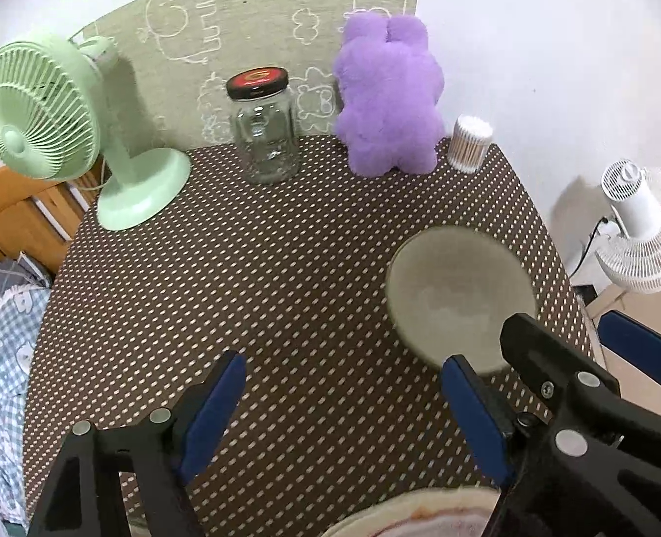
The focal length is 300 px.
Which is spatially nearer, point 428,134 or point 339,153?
point 428,134

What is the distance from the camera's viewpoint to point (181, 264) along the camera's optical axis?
308mm

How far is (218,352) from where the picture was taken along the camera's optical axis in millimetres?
252

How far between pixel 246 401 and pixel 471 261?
0.735ft

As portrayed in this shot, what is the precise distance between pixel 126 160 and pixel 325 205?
11.64 inches

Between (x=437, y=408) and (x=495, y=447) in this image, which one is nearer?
(x=495, y=447)

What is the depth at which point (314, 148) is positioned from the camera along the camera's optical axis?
1.357 feet

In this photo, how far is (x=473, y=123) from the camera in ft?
1.102

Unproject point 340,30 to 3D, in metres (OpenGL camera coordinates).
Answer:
(0.009, 0.310, -0.302)

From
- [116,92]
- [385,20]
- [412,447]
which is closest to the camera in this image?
[412,447]

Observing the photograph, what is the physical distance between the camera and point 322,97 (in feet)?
1.281

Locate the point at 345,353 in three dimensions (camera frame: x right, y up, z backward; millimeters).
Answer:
(13, -73, -251)

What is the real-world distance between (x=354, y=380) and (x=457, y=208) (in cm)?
24.0

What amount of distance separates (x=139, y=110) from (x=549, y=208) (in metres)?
0.866

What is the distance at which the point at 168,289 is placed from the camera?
290 mm

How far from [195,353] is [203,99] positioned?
0.359m

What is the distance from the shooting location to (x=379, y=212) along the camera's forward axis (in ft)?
1.108

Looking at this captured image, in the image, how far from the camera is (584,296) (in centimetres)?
99.7

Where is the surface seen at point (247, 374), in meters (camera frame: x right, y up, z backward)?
(-0.072, -0.091, -0.241)

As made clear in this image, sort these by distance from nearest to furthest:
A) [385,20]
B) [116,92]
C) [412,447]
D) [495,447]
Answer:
[495,447] → [412,447] → [385,20] → [116,92]

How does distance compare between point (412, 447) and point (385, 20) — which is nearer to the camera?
point (412, 447)

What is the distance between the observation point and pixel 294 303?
278mm

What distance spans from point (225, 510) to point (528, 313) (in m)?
0.289
